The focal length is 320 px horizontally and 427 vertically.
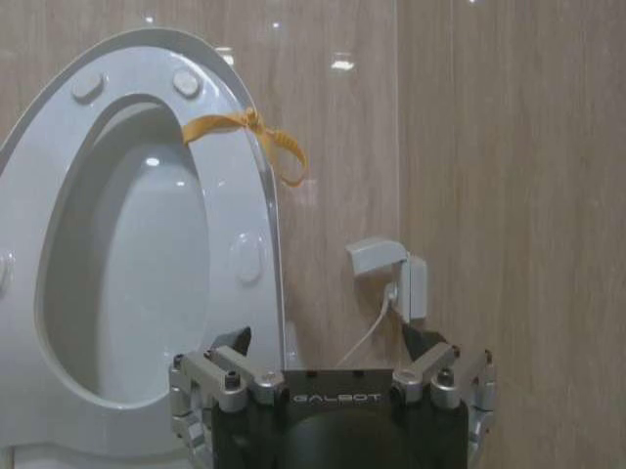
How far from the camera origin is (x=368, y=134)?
71.7cm

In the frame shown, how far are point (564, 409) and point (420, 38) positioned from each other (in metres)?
0.53

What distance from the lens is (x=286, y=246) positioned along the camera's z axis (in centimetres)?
69.5

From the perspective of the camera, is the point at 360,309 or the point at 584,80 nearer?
the point at 584,80

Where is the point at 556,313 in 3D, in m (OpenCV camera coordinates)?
(0.238, 0.058, 0.308)

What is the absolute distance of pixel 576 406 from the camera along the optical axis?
28.6 centimetres

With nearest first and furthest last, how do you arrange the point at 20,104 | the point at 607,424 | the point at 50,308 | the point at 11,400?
the point at 607,424, the point at 11,400, the point at 50,308, the point at 20,104

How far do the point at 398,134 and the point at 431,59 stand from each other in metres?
0.16

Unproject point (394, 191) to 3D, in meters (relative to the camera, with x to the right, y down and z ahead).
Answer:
(0.178, -0.075, 0.712)

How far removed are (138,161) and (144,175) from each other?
0.053ft

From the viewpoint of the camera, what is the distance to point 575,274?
11.26 inches

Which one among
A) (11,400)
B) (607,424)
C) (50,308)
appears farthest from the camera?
(50,308)

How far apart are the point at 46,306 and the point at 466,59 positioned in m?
0.61

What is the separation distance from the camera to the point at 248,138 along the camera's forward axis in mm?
410

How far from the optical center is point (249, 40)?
708mm

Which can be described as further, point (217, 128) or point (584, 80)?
point (217, 128)

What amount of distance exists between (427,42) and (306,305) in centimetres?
46.1

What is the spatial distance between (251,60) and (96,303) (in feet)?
1.60

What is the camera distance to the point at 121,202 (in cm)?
44.9

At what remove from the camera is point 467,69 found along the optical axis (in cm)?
46.0

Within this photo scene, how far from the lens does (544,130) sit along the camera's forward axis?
320mm

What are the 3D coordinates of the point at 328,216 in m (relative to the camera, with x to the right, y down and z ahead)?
(0.028, -0.032, 0.702)

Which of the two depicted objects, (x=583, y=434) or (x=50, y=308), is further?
(x=50, y=308)
